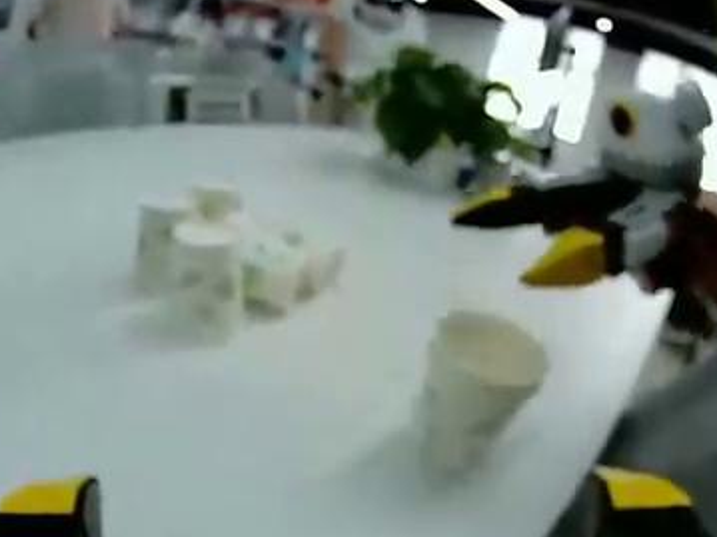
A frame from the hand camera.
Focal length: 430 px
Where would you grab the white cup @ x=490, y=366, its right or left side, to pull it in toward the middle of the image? Left.
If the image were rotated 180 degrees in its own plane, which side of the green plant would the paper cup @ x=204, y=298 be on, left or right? Right.
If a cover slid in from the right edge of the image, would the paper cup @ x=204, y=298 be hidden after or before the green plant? After.
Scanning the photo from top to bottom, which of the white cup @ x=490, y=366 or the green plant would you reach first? The green plant.
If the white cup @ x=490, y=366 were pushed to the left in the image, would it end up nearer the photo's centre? Yes.
